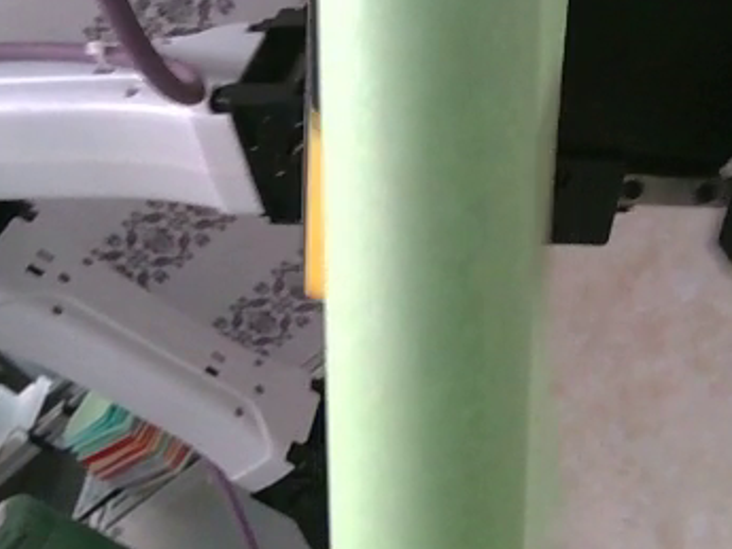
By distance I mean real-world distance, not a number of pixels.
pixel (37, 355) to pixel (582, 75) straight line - 14 in
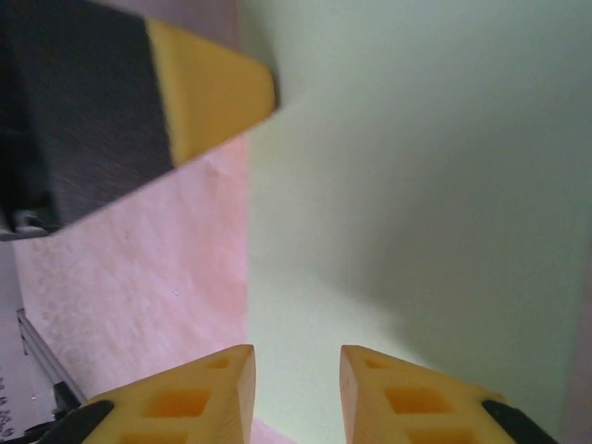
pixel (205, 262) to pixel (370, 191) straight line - 4 in
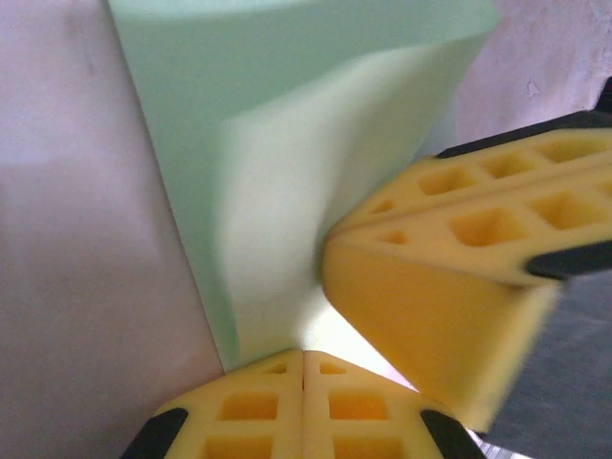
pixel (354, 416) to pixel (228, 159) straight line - 2 in
